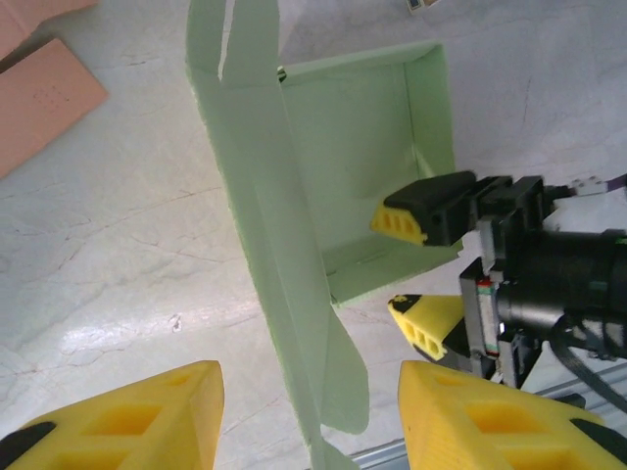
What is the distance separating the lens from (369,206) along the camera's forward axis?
28.7 centimetres

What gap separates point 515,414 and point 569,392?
487mm

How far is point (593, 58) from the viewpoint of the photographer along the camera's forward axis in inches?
13.17

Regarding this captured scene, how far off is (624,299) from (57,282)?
0.29 m

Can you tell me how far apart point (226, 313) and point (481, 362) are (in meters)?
0.17

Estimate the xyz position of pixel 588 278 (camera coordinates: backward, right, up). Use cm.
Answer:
(-16.2, 12.0, -1.8)

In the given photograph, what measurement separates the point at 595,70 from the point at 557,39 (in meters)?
0.06

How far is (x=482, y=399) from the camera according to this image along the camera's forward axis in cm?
7.0

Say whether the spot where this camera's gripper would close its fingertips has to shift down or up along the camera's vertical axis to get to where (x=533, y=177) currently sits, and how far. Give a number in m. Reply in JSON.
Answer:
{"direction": "up", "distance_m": 0.067}

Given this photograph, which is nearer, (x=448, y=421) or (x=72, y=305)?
(x=448, y=421)

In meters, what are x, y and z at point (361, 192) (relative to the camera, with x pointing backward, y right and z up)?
(-0.282, 0.039, 0.032)

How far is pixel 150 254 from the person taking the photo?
0.25m

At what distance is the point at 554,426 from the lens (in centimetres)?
6.1

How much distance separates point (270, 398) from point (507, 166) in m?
0.28

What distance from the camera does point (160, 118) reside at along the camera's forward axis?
229 millimetres

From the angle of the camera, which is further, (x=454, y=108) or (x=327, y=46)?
(x=454, y=108)

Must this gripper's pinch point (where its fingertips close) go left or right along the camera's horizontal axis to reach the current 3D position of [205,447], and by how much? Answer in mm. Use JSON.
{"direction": "left", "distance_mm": 22}

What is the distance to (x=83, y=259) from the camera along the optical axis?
234mm

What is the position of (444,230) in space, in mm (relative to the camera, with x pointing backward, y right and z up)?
(-199, 70, 3)

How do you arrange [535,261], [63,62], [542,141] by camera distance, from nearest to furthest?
[535,261], [63,62], [542,141]

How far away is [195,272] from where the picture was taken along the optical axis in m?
0.26

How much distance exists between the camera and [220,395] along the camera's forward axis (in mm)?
92

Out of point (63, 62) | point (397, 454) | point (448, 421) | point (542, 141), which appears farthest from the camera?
point (397, 454)

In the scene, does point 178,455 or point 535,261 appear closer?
point 178,455

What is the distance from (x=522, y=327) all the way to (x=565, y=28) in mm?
275

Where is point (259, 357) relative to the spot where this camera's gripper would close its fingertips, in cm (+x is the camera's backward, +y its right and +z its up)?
(-20.3, -3.8, -5.8)

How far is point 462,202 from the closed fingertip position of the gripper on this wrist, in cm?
14.7
